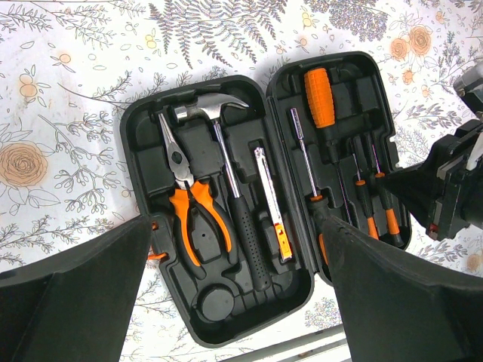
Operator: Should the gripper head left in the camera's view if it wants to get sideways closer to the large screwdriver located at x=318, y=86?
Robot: no
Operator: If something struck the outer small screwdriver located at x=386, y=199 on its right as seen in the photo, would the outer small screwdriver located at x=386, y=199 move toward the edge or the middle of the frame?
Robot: the middle
